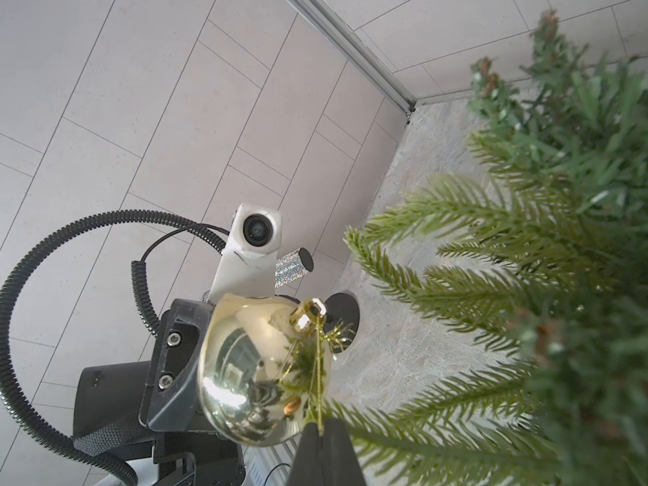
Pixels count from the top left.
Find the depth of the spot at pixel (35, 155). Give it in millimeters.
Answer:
518 mm
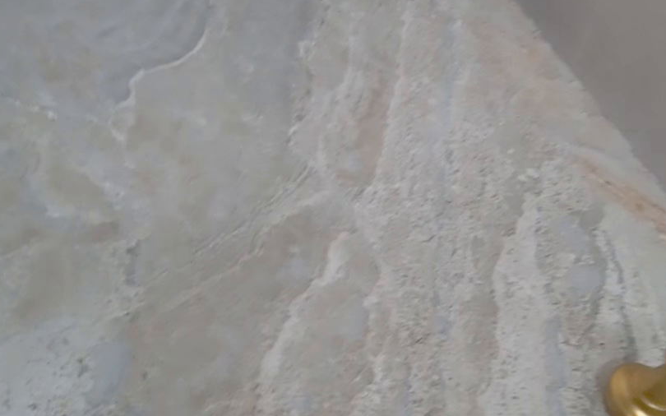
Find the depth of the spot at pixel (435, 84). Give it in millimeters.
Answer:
302 mm
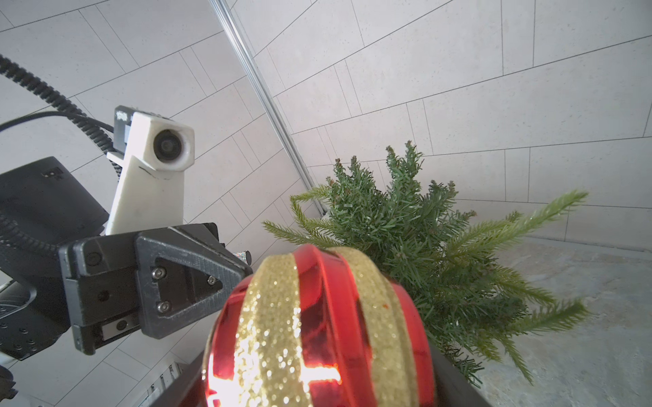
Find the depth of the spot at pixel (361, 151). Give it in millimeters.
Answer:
682 mm
